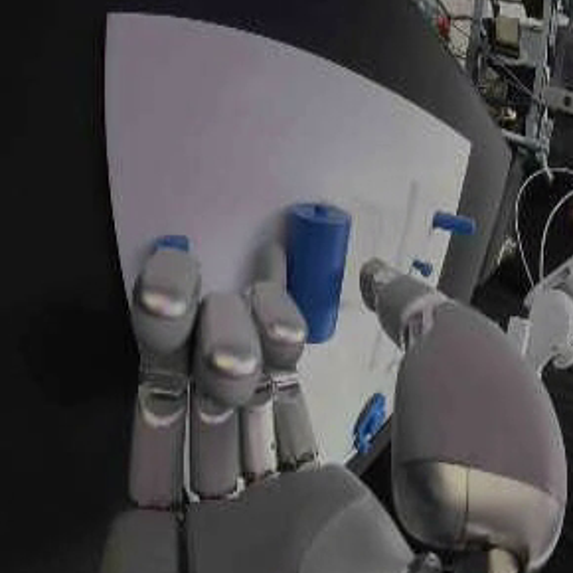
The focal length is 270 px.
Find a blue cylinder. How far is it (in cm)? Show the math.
Location: (317, 263)
Endpoints: (287, 273), (344, 273)
Apparent span = 344 − 287 = 57 px
True span ≈ 3.0 cm
Depth = focal length × true span / apparent span = 270 × 3.0 / 57 = 14.2 cm
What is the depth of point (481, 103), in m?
0.292
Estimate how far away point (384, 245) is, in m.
0.225
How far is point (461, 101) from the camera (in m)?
0.247
